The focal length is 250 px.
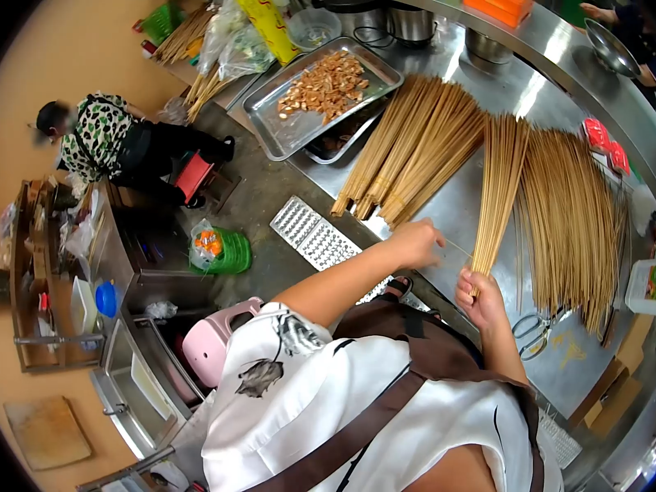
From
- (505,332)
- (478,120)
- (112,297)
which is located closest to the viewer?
(505,332)

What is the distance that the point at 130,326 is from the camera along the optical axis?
845mm

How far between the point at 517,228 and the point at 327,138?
52.7cm

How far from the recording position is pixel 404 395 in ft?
0.629

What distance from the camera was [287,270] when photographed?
1.550 metres

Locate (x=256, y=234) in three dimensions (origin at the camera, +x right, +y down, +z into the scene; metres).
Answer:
(-0.453, -0.070, 1.567)

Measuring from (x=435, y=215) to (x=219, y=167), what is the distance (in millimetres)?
1639

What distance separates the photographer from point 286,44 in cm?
62.1

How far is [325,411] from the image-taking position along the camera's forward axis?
0.542 ft

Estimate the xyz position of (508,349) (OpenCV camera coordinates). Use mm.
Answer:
(300, 174, 319)

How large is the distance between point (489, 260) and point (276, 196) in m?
1.403

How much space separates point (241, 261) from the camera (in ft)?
4.664

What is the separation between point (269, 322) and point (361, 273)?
14.9 cm

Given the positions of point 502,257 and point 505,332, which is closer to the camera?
point 505,332

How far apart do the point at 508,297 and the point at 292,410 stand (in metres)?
0.538

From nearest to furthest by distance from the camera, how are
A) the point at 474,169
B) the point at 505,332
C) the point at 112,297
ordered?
1. the point at 505,332
2. the point at 474,169
3. the point at 112,297

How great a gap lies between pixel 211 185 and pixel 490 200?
181.0 centimetres

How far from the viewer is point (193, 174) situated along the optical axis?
1.420 meters

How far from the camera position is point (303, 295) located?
35.5 cm

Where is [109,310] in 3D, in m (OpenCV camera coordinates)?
(-1.059, 0.304, 0.848)

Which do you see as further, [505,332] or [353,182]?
[353,182]

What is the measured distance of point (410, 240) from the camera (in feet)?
1.222

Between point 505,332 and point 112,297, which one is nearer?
point 505,332
